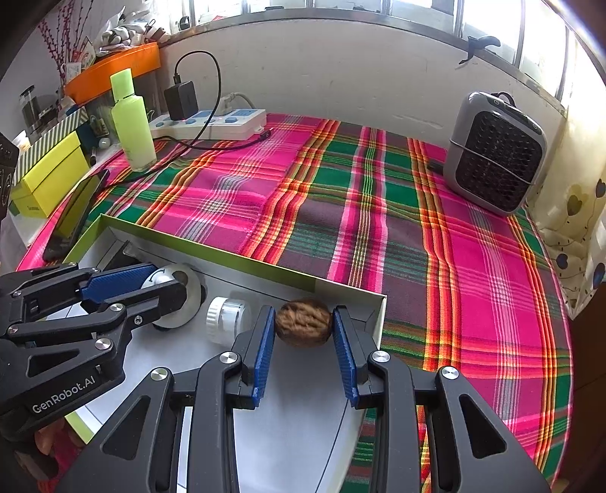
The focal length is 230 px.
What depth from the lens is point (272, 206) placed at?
198mm

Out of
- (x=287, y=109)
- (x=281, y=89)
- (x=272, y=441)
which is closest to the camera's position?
(x=272, y=441)

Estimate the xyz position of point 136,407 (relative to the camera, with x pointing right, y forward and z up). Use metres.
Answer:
(-0.051, 0.047, -0.048)

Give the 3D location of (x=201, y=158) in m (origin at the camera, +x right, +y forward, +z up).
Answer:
(-0.128, 0.262, 0.124)

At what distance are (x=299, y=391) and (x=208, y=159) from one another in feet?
0.88

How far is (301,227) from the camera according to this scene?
0.618 feet

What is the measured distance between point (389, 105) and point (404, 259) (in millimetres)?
358

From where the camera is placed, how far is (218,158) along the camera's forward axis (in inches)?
10.18

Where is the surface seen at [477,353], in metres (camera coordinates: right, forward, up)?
(0.125, 0.119, -0.070)

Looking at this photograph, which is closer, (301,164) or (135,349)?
(135,349)

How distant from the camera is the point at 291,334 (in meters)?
0.11

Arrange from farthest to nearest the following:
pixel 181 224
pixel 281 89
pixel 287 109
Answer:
pixel 287 109 → pixel 281 89 → pixel 181 224

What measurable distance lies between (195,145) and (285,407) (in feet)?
1.13

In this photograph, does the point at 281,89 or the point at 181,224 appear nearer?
the point at 181,224

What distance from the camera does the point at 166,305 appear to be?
0.376ft

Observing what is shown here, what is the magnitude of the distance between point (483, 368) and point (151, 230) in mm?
255

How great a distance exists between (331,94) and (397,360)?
1.527 feet

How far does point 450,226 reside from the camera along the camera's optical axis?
0.20 meters

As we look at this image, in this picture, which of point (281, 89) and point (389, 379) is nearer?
point (389, 379)

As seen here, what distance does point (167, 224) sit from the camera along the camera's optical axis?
19.1 centimetres

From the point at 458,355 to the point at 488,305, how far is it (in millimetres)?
57

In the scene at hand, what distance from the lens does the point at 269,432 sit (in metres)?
0.10

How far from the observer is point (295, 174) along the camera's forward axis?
238 millimetres
